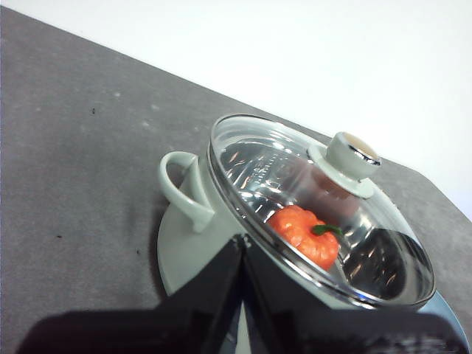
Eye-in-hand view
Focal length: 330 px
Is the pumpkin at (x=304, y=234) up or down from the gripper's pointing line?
It's down in the gripper's frame.
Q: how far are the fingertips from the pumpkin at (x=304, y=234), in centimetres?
19.3 cm in a straight line.
